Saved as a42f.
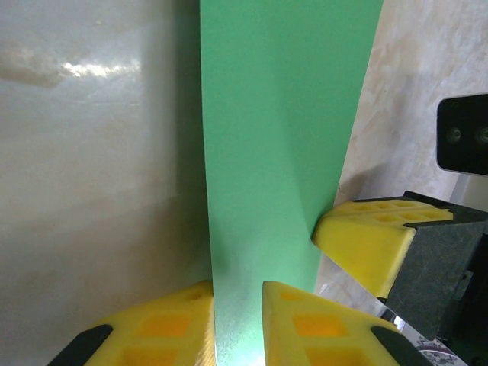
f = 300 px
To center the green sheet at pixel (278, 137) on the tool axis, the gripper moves 0.5 inches right and 1.6 inches up.
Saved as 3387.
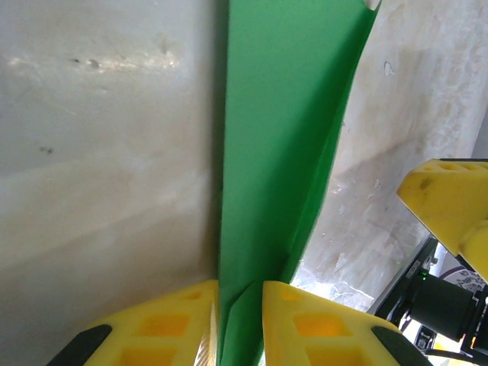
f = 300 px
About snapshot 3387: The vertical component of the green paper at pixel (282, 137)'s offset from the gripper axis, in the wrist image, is 1.6 inches up.
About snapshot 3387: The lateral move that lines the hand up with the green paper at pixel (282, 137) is 0.6 inches right.
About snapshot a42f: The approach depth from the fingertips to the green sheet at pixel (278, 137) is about 1.2 inches.
